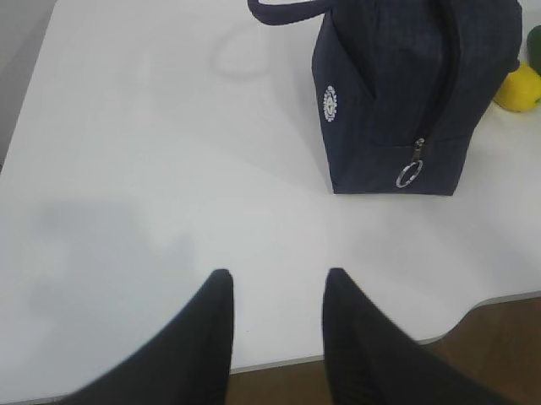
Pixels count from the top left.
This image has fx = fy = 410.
The depth of the spot at (130, 350) is 38 cm.
The depth of the spot at (520, 209) is 44 cm.
The depth of the spot at (95, 24) is 62 cm.
The depth of the spot at (62, 279) is 41 cm.
The depth of the spot at (531, 138) is 49 cm.
The depth of the spot at (133, 57) is 58 cm.
From the spot at (62, 279) to the spot at (133, 57) it is 32 cm.
The camera's distance to the spot at (264, 228) comes out to 44 cm.
